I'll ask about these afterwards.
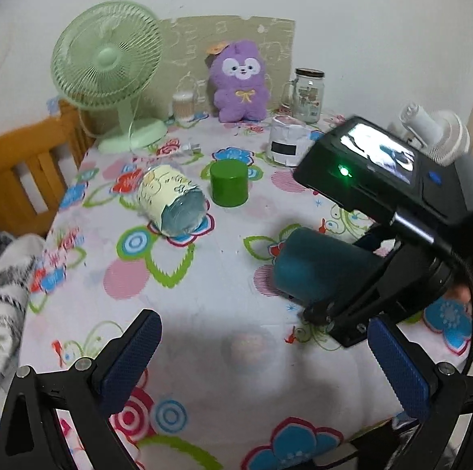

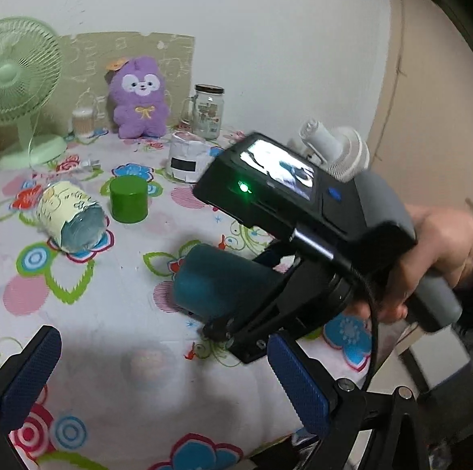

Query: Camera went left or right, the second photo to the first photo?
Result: left
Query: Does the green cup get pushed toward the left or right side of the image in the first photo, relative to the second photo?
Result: right
